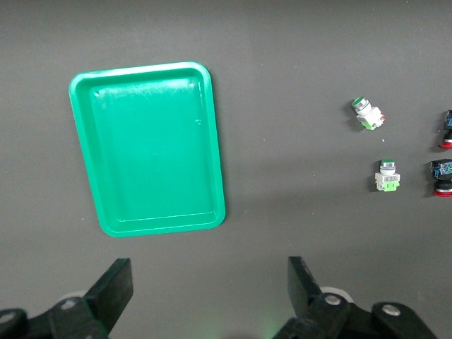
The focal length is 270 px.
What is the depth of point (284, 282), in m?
0.647
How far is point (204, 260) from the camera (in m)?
0.627
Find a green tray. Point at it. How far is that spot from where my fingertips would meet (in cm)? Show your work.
Where the fingertips would meet: pixel (210, 275), depth ≈ 16.4 cm
Green tray: pixel (146, 126), depth ≈ 54.8 cm
Ahead = object depth − fingertip depth = 54.8 − 16.4 = 38.4 cm
Right of the fingertips ≈ -15.3 cm
Down from the fingertips ≈ -15.4 cm
Total distance = √(ahead² + right² + down²) = √(38.4² + (-15.3)² + (-15.4)²) = 44.1 cm
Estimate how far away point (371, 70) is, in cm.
52.9
